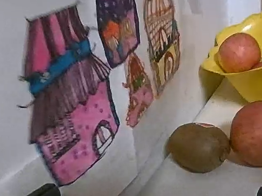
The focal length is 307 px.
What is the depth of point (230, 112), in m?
0.42
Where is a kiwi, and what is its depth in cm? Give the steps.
Pixel: (199, 148)
Endpoints: (178, 126), (218, 166)
Size in pixels = √((218 - 178)² + (166 - 126)²) = 57 px
True size ≈ 5.9 cm
Depth = focal length · true size / size in pixels = 307 · 5.9 / 57 = 31.8 cm
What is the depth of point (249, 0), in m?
0.55
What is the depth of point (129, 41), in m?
0.24
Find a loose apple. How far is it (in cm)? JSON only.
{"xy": [259, 134], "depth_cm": 29.0}
